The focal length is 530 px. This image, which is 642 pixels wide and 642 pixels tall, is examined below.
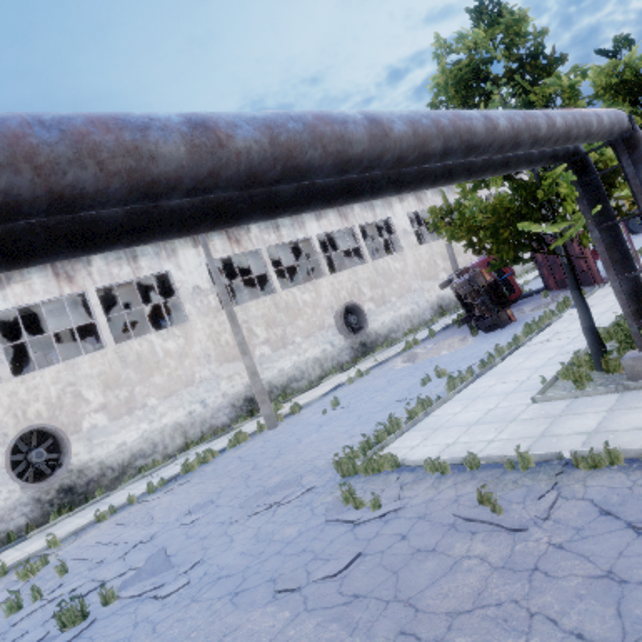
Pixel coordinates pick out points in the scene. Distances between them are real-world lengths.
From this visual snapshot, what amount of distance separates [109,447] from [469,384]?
14.2m

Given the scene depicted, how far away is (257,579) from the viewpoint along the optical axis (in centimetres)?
901

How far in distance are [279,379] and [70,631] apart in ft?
60.3

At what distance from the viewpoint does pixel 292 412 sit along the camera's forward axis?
22.6 metres

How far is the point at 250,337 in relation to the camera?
2712cm

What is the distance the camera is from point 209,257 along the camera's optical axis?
21116 millimetres

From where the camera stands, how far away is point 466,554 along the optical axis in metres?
7.47

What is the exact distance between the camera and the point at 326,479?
12.8 metres

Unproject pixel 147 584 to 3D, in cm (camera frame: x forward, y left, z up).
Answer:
(1052, 337, -505)

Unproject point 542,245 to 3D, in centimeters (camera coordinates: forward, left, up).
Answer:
(1220, -500, 174)

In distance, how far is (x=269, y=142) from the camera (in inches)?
148

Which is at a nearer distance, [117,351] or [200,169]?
[200,169]

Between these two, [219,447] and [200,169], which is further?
[219,447]

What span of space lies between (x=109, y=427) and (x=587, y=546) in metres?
19.0

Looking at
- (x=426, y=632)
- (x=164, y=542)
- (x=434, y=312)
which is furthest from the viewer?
(x=434, y=312)

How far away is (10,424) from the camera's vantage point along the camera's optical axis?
19226 mm

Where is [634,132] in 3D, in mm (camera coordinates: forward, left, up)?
(10154, -5931, 3610)

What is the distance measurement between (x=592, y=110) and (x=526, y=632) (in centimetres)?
794

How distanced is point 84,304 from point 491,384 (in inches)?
1206

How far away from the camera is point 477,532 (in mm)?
7904

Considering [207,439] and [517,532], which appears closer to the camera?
[517,532]

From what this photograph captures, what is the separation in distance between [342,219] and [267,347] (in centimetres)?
1092

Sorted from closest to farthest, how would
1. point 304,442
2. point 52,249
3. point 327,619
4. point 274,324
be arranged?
point 52,249, point 327,619, point 304,442, point 274,324
